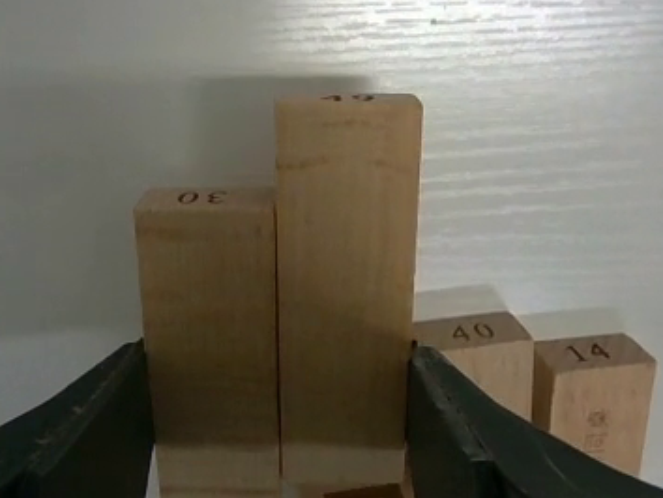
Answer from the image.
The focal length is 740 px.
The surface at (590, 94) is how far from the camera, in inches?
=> Roughly 6.2 in.
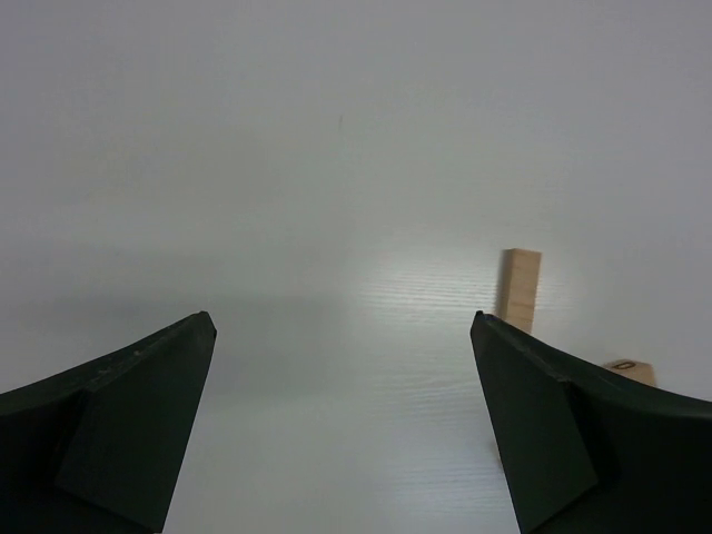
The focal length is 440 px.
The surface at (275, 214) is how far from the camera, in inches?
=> Roughly 14.4 in.
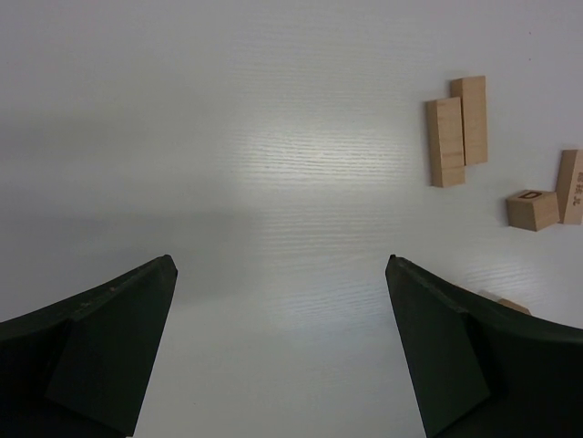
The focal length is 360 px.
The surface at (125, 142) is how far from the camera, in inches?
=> Roughly 9.8 in.
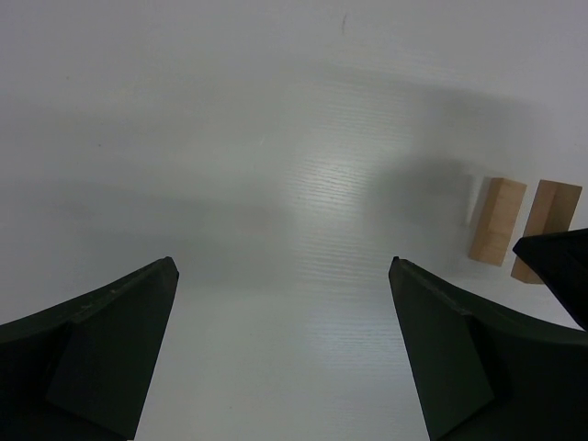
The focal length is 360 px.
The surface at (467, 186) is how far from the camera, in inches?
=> Roughly 12.4 in.
